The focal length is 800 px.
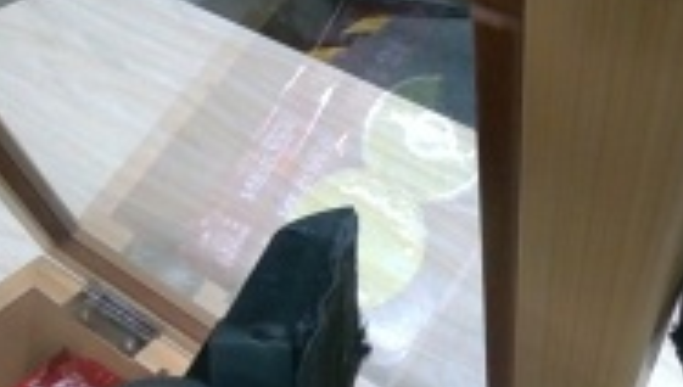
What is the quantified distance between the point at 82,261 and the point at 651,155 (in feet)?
0.93

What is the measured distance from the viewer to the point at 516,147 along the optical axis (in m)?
0.07

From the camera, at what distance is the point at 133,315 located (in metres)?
0.30

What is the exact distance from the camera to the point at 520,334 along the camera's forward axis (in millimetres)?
94

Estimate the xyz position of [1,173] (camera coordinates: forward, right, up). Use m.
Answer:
(0.269, -0.106, 0.006)

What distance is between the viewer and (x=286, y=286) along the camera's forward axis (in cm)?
8.1

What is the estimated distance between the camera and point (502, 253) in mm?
84

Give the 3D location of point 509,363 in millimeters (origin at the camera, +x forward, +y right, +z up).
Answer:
(104, 23, -23)

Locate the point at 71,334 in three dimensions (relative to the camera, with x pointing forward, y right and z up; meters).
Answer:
(0.317, -0.101, -0.054)

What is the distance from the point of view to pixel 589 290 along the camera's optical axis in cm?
7.9

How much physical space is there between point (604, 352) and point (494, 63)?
0.132 feet

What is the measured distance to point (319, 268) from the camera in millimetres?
84

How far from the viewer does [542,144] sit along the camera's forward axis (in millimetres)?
67

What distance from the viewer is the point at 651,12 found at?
0.171ft
